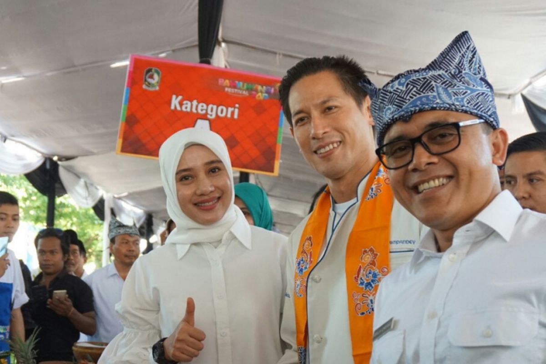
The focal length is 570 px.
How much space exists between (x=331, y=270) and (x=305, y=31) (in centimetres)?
395

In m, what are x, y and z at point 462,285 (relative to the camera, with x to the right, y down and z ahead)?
(0.41, 0.23, 1.25)

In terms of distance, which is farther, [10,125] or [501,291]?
[10,125]

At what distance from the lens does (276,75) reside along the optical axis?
6805 mm

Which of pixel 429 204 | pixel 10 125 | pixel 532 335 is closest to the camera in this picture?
pixel 532 335

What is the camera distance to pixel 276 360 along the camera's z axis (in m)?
2.24

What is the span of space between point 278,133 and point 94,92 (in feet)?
12.0

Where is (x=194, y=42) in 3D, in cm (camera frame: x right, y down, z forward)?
(-88, -154, 638)

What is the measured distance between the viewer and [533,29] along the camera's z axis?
4777 millimetres

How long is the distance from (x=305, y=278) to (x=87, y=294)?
2926 mm

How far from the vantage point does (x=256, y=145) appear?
15.1 feet

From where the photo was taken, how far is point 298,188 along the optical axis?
12.5 meters

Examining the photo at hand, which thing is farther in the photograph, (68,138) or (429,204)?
(68,138)

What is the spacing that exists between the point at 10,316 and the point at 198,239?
6.50 feet

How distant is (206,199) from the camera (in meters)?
2.36

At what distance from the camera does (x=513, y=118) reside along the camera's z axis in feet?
21.2

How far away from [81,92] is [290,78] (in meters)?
5.78

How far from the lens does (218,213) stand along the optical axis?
2.36 meters

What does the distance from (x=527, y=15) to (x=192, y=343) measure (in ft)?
12.8

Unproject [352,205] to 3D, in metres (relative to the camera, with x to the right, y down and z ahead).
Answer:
(0.28, 0.08, 2.01)

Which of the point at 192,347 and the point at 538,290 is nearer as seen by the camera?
the point at 538,290

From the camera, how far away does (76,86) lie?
716cm

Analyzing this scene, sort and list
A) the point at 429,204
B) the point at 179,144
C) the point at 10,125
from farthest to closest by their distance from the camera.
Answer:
the point at 10,125
the point at 179,144
the point at 429,204
